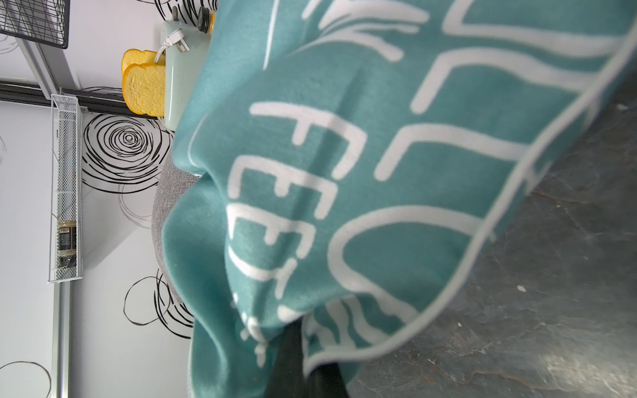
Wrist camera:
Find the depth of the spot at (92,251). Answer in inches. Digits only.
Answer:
24.4
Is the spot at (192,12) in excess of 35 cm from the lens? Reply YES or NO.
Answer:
YES
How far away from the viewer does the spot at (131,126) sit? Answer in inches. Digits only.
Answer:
29.1
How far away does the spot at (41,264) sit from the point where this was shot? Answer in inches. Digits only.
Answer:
21.8
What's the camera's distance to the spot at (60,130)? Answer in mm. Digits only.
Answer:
597
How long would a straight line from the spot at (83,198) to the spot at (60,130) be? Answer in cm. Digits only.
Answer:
17.5
